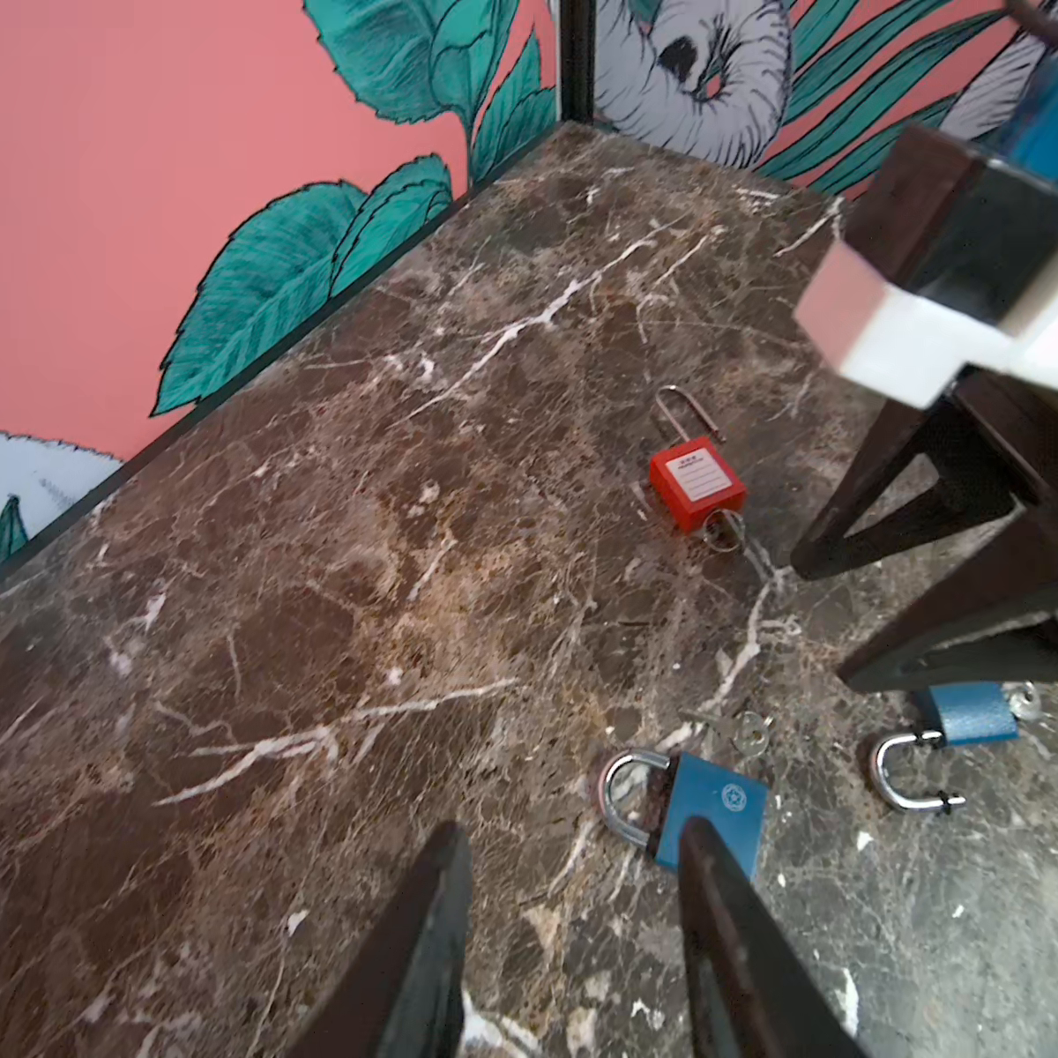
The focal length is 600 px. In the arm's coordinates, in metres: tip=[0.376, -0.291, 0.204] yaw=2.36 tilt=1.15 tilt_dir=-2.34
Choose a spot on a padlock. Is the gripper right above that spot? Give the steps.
Padlock: pixel (711, 791)
Where the gripper would land: (577, 958)
Error right in the picture ≈ 0.060 m
Error up in the picture ≈ 0.054 m
Picture right, in the arm's axes = (cos(yaw), sin(yaw)) = (cos(2.36), sin(2.36)) = (-0.710, 0.704)
Picture up, in the arm's axes = (-sin(yaw), cos(yaw)) = (-0.704, -0.710)
Move = error right × picture right + error up × picture up = 0.060 × (-0.710, 0.704) + 0.054 × (-0.704, -0.710) = (-0.081, 0.004) m
New position = tip + move = (0.376, -0.291) + (-0.081, 0.004) = (0.295, -0.287) m
Length of the move = √((-0.081)² + 0.004²) = 0.081 m
Lined up (within 0.02 m)? 0.081 ≥ 0.02, so no
